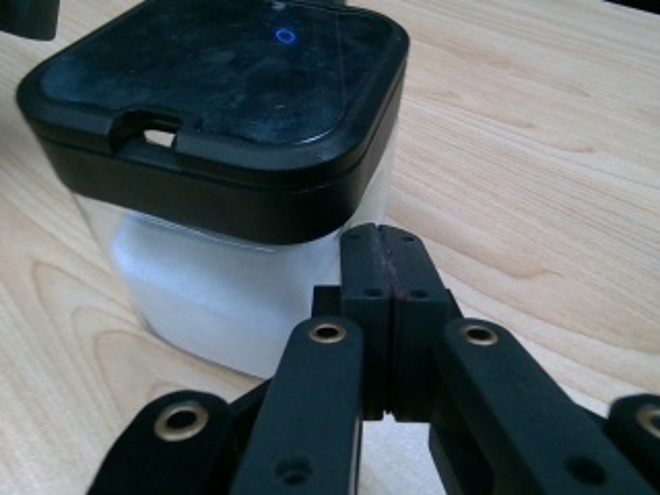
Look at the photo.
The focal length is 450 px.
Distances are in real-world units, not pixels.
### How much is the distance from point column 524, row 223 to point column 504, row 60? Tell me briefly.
6.3 inches

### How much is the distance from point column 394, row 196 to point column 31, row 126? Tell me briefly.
5.6 inches

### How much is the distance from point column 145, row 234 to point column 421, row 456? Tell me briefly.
3.7 inches

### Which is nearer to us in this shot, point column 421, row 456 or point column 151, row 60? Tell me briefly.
Going with point column 151, row 60.

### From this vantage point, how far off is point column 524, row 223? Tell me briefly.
About 7.5 inches from the camera.

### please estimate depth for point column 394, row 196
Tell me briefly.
The depth is 7.9 inches.

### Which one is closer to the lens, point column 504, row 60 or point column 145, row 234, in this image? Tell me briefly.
Point column 145, row 234.

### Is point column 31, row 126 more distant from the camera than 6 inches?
No

